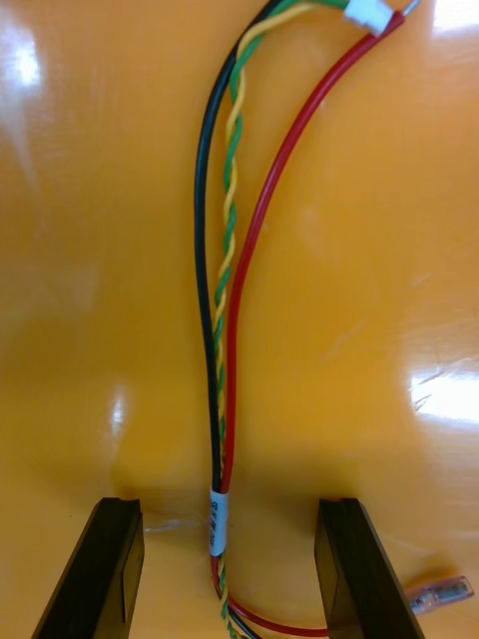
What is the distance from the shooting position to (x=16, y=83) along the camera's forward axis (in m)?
0.063

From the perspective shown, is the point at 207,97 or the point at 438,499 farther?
the point at 438,499

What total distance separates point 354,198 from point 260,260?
0.063 ft

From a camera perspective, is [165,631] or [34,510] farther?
[165,631]

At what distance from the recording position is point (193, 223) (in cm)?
7.1

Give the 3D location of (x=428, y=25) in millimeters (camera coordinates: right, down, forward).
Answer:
(29, -42, 56)

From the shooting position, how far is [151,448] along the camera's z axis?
95 mm

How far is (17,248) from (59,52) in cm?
3.5

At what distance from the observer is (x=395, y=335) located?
77mm

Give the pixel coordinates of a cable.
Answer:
[233, 344]

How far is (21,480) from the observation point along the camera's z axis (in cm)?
10.3

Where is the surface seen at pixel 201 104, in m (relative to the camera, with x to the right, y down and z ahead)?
(-0.005, -0.034, 0.063)

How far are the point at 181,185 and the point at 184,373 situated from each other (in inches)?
1.53

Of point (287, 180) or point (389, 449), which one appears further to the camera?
point (389, 449)

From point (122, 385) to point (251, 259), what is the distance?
0.134ft

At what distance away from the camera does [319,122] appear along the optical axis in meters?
0.063

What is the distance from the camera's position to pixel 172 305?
78 millimetres

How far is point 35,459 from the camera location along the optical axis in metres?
0.099
